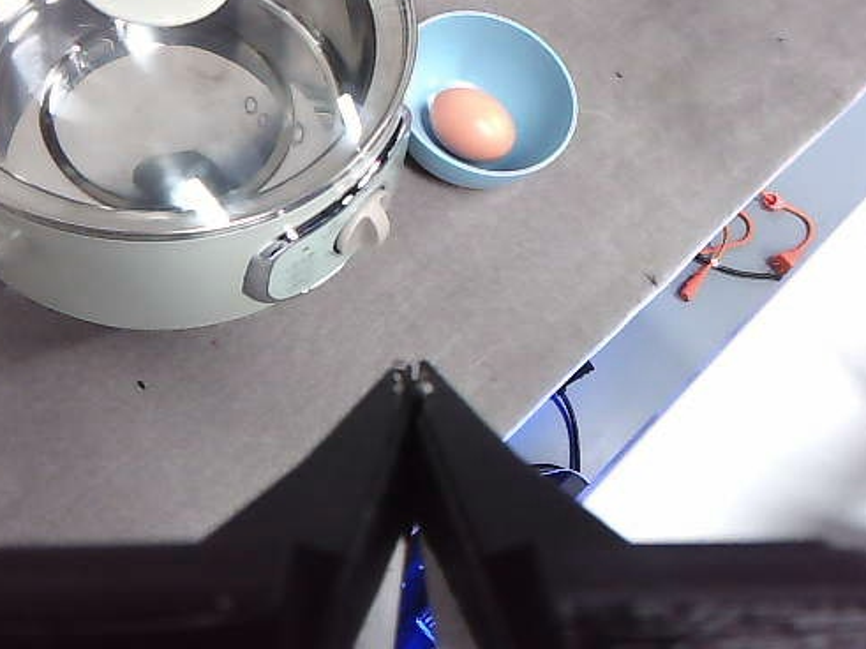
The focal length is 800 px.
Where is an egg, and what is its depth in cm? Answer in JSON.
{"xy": [471, 124], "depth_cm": 49.2}
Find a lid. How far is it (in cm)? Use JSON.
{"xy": [138, 23], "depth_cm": 33.1}
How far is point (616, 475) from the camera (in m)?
0.462
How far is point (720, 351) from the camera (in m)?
0.513
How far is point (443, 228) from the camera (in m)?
0.503
